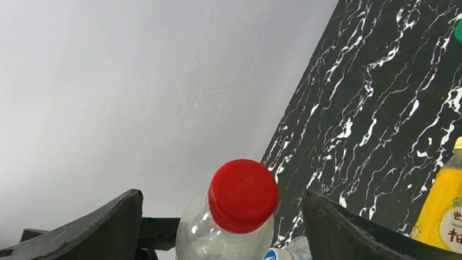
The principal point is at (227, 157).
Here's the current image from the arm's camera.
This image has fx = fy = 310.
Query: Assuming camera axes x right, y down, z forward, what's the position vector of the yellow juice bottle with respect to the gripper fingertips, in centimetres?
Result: (23.3, 5.4, 17.3)
